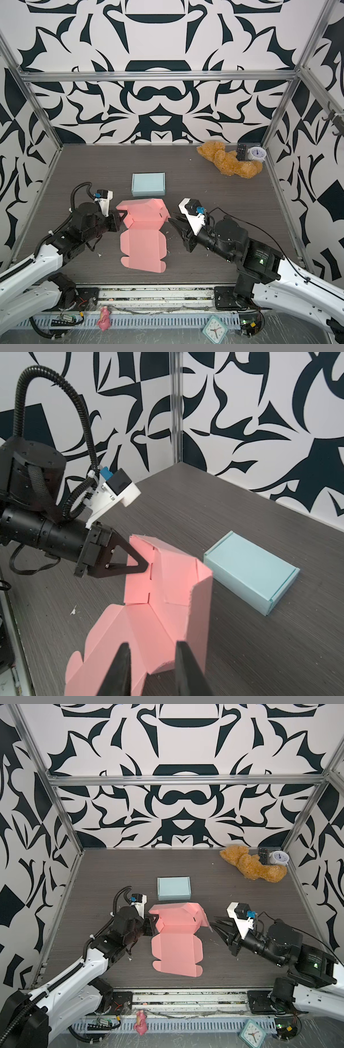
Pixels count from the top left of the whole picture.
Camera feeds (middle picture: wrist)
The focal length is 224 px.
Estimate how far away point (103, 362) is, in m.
0.658
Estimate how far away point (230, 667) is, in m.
0.356
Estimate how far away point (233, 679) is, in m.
0.342
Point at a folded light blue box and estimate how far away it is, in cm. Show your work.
Location: (250, 571)
Edges: (231, 591), (262, 549)
Size in the image = sqrt((262 - 231)^2 + (591 - 549)^2) = 52 px
Real size ≈ 11.0 cm
Distance = focal length * real size / size in the image = 224 * 11.0 / 52 = 47.4 cm
